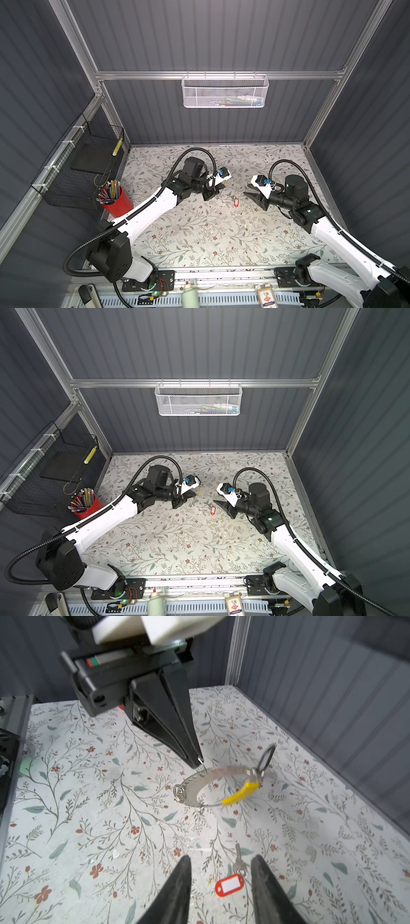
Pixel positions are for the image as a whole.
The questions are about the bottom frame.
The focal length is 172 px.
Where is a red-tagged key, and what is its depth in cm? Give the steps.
Position in the image: (229, 885)
Edges: (215, 891), (243, 879)
Apparent span = √((243 − 215)² + (891 − 879)²) = 30 px
Physical span ≈ 5.0 cm
Distance from the camera = focal length × physical span ÷ apparent span = 172 × 5.0 ÷ 30 = 28.7 cm
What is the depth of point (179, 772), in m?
0.423
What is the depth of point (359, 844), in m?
0.371
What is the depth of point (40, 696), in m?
0.550
